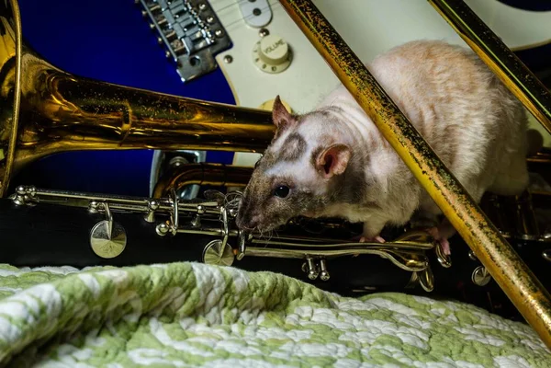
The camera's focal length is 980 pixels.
Weighing the spot at (196, 5) against the spot at (422, 272) for camera distance, the nearer is the spot at (422, 272).
From the viewpoint of this photo, the hairless rat located at (368, 162) is 59.4 cm away.
The camera is separated from the spot at (248, 283) by 51.7 cm.
The vector from the spot at (278, 235) to the hairless rat located at (368, 162) has a length of 7.0 cm.
The camera sees the spot at (278, 235) at a depth of 58.4 cm.
The direct distance between the spot at (248, 283) and the spot at (196, 5) works out to 29.8 cm.
